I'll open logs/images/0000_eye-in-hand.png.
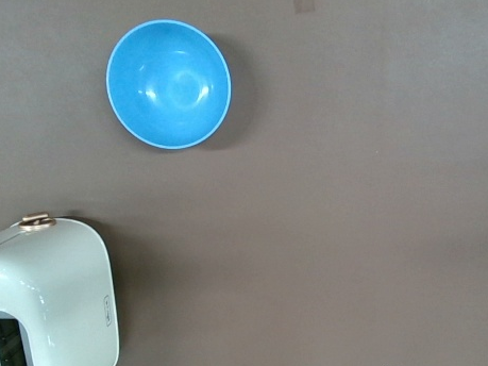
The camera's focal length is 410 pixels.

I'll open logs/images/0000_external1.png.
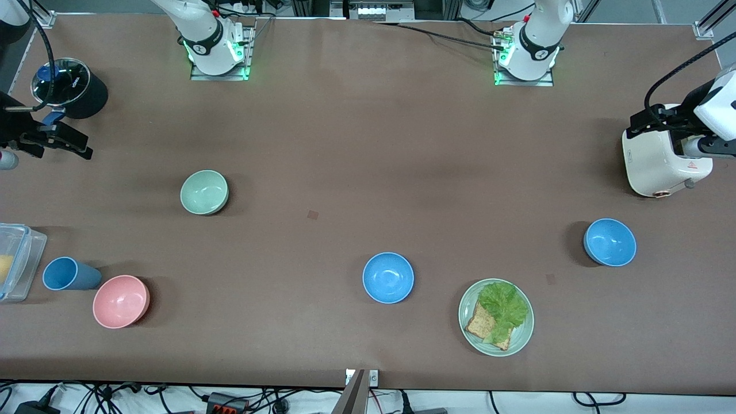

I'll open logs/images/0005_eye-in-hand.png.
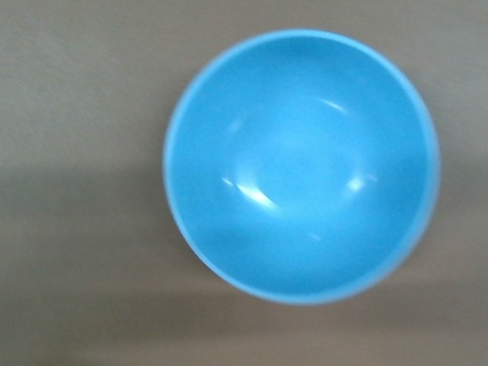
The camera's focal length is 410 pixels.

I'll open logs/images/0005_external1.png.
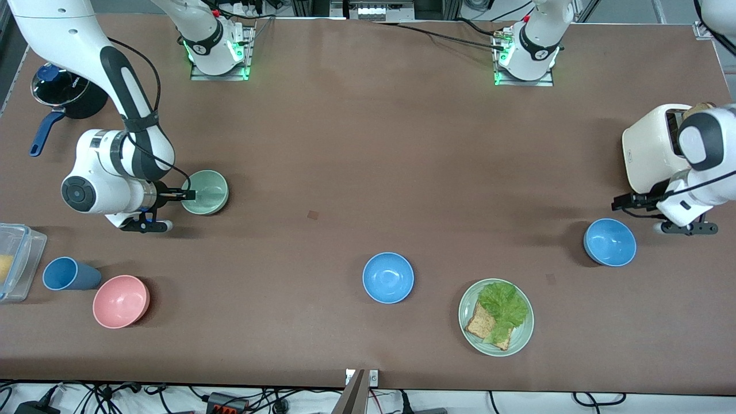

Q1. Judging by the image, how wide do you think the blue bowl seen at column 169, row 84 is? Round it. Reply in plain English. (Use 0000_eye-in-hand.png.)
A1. I'd say 0.14 m.

